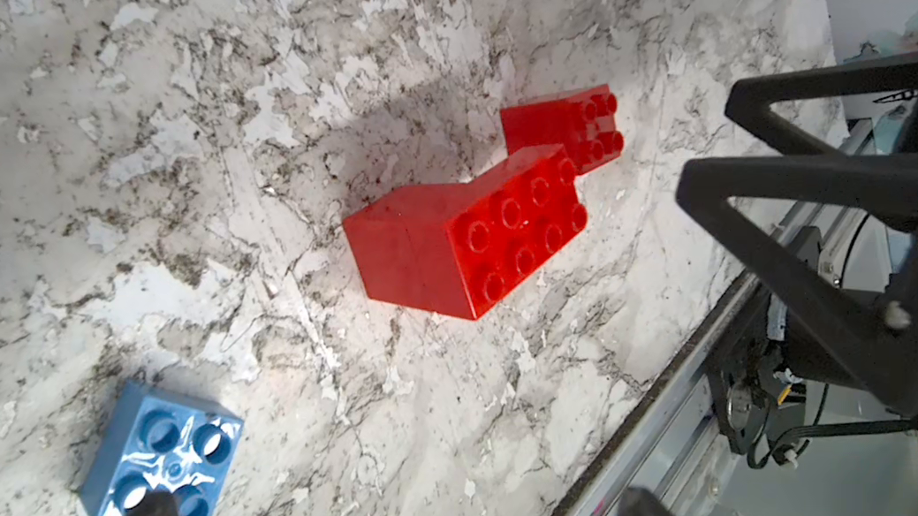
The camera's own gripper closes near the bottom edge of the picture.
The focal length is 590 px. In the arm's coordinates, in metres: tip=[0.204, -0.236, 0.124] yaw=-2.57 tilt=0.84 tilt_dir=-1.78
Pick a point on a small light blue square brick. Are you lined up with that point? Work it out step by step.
Small light blue square brick: at (165, 458)
Going straight down, the gripper lands at: (173, 387)
Gap right in the picture ≈ -0.003 m
Gap up in the picture ≈ -0.017 m
Picture right, in the arm's axes = (cos(yaw), sin(yaw)) = (cos(-2.57), sin(-2.57)) = (-0.841, -0.541)
Picture up, in the arm's axes = (-sin(yaw), cos(yaw)) = (0.541, -0.841)
Move = gap right × picture right + gap up × picture up = -0.003 × (-0.841, -0.541) + (-0.017) × (0.541, -0.841) = (-0.007, 0.016) m
Target = tip + move = (0.204, -0.236) + (-0.007, 0.016) = (0.197, -0.220) m
Length of the move = √((-0.007)² + 0.016²) = 0.017 m
Lined up (within 0.02 m)? 0.017 < 0.02, so yes
